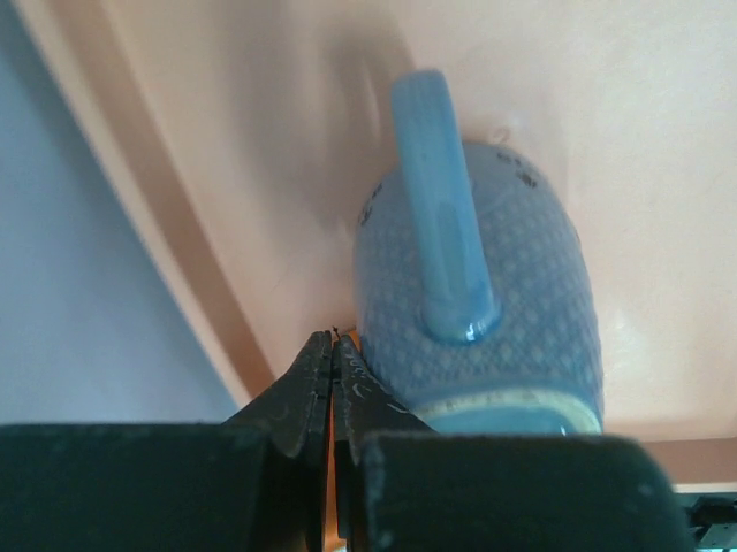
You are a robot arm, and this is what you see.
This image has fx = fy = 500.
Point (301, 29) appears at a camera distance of 13.4 cm.
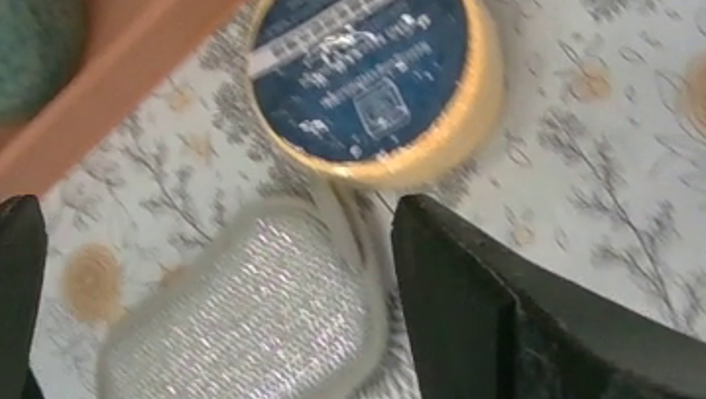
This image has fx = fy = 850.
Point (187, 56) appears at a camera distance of 42.5 cm.
